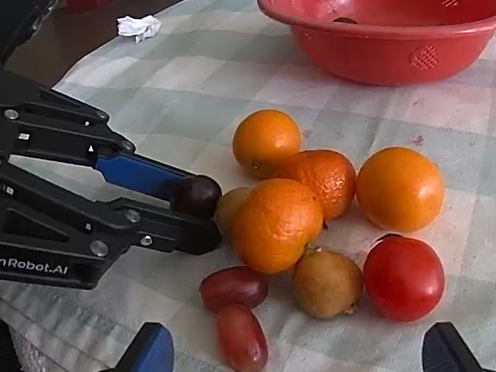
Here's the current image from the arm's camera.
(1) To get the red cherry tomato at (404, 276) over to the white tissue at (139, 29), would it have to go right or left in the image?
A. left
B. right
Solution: A. left
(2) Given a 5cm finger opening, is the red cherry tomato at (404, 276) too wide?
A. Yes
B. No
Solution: B. No
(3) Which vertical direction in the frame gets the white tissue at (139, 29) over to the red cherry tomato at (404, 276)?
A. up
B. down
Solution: B. down
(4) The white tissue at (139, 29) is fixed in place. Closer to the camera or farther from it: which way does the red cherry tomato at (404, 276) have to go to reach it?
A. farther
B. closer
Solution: A. farther
